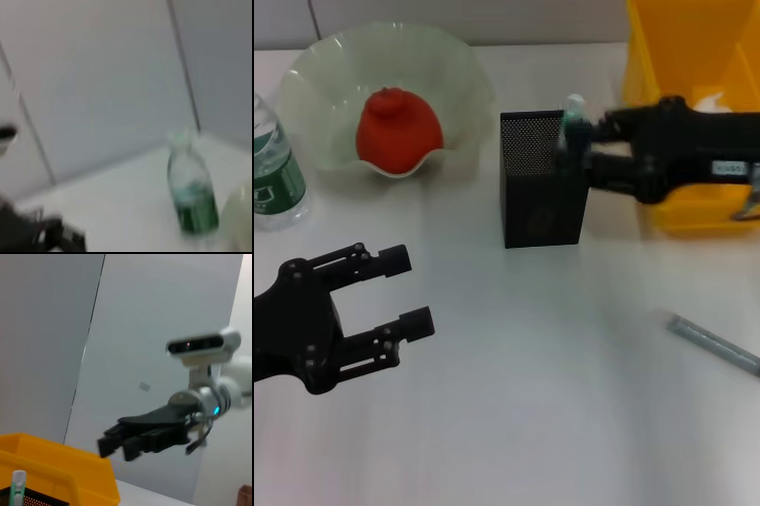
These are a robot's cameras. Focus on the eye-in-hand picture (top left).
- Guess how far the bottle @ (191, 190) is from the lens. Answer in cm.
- 44.9 centimeters
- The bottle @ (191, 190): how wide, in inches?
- 2.3 inches
